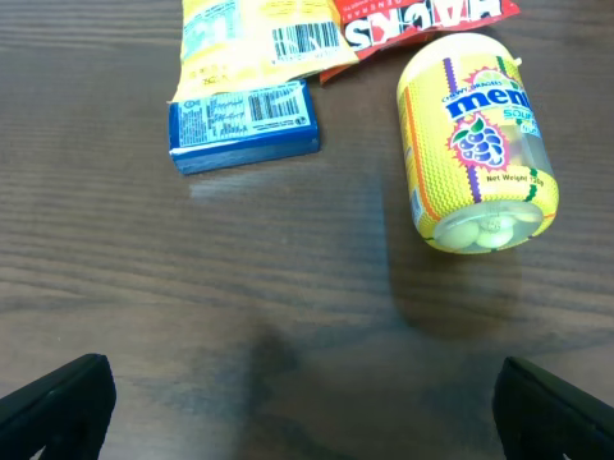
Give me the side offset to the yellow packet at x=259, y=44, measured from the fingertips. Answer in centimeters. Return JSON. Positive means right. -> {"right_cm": -2.3}
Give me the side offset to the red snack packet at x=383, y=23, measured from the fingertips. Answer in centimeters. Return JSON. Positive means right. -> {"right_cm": 4.9}
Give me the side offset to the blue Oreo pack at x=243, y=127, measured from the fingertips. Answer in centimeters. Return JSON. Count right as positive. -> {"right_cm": -2.9}
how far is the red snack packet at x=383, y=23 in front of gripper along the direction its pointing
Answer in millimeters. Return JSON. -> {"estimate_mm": 201}
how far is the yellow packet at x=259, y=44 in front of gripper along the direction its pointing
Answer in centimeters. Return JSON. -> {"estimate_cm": 18.6}
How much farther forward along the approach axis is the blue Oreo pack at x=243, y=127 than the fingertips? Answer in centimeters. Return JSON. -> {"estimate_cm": 14.5}
